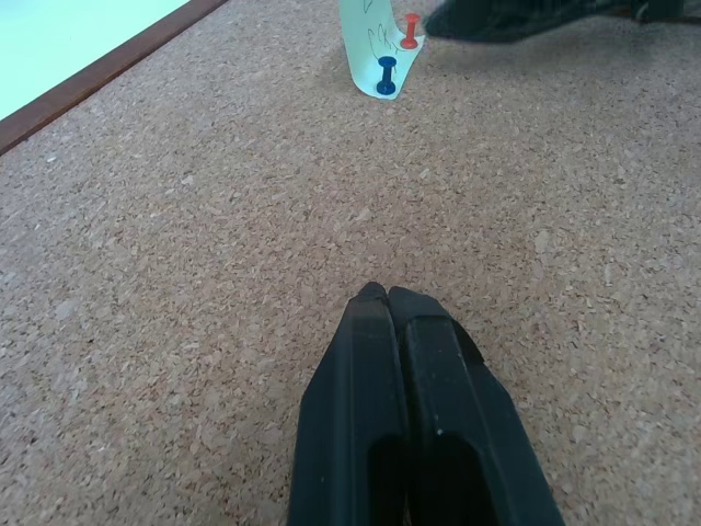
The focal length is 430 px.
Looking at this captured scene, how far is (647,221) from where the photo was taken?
4.54 inches

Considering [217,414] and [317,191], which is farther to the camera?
[317,191]

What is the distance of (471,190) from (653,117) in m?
0.071

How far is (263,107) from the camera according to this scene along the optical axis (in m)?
0.164

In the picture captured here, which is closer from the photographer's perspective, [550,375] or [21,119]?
[550,375]

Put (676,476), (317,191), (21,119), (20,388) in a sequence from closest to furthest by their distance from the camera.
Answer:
1. (676,476)
2. (20,388)
3. (317,191)
4. (21,119)

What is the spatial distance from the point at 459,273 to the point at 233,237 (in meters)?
0.064

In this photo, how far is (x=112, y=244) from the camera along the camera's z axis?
12.7cm

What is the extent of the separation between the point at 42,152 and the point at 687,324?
0.686ft

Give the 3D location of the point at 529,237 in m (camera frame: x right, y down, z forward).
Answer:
(0.048, -0.008, 0.115)

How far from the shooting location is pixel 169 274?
118 millimetres

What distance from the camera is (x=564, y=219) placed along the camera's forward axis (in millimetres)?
118

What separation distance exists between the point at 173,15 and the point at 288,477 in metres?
0.234

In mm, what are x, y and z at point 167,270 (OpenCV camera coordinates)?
(-51, 1, 119)

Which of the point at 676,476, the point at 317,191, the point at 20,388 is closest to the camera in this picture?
the point at 676,476

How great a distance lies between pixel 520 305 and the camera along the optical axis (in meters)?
0.103

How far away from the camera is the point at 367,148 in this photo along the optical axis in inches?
5.65

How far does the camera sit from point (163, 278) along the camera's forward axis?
0.385 ft

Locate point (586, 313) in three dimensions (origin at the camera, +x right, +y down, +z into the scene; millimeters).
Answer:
(55, 11, 100)

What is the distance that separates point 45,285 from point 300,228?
0.073 m

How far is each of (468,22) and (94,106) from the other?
151 millimetres

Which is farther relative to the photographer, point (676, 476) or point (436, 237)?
point (436, 237)

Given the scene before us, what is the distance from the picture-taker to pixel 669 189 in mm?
122
